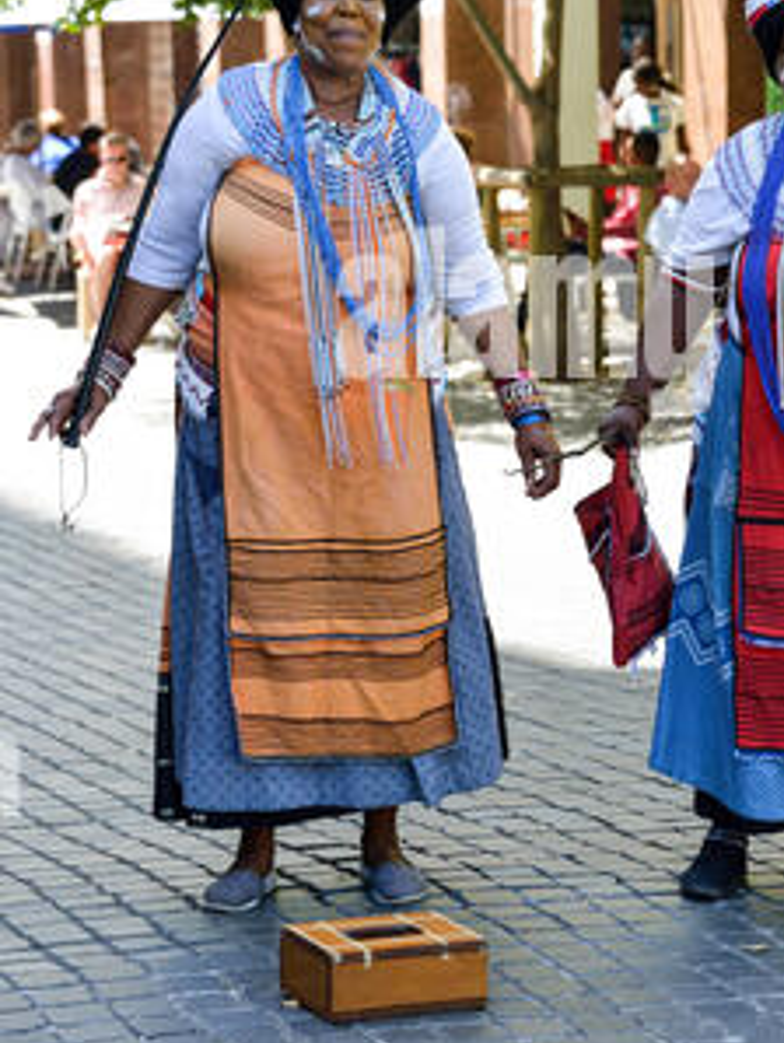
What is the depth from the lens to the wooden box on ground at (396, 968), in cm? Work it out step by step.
Opposite edges: (279, 977), (488, 956)
True size parallel to the image plane ≈ 36.9 cm
Size in pixels = √((488 − 279)² + (977 − 956)²) = 210 px
Focal length ≈ 3180 px
Depth = focal length × true size ÷ size in pixels = 3180 × 36.9 ÷ 210 = 558.8 cm
